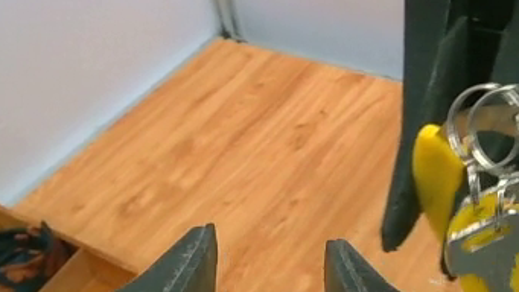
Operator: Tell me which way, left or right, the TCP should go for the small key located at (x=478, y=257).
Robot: Right.
